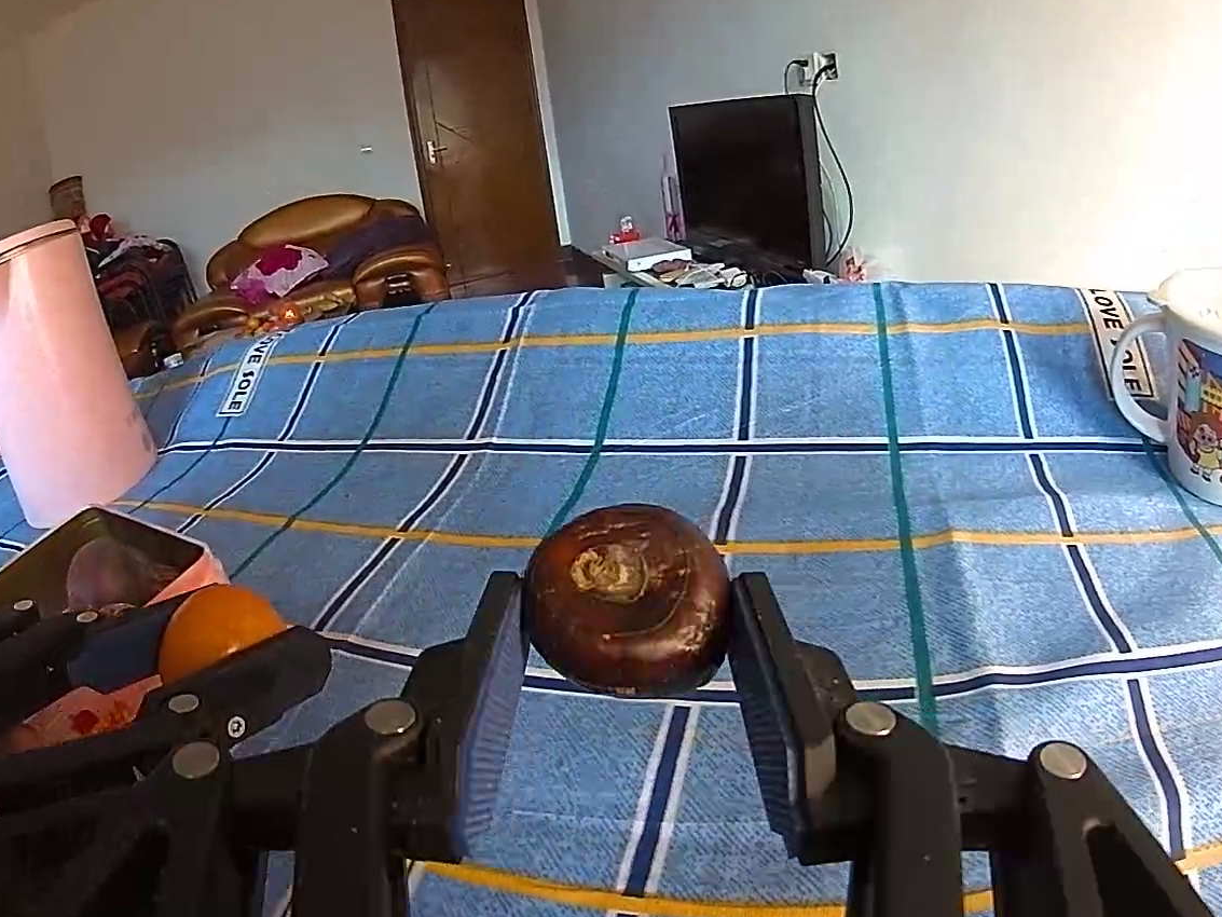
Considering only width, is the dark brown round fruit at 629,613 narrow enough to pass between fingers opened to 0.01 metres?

No

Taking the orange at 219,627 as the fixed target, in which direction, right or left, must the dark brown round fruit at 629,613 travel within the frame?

Left

